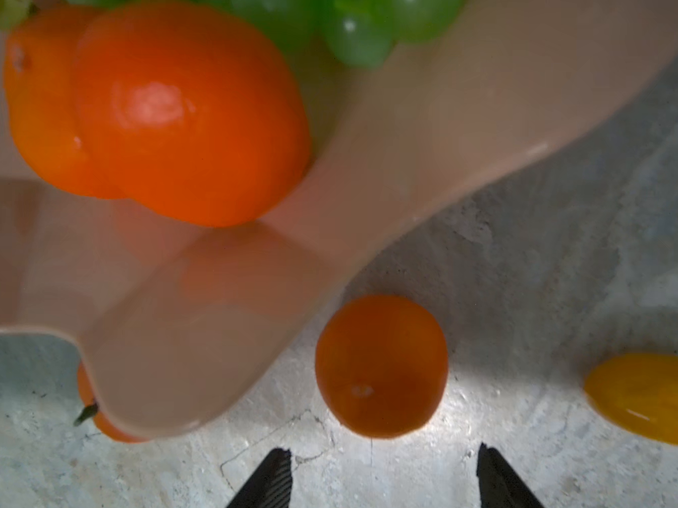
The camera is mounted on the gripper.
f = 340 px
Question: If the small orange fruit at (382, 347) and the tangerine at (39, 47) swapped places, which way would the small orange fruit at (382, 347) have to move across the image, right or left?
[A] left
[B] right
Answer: A

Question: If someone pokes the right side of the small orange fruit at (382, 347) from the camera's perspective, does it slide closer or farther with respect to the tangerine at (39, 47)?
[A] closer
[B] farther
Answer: A

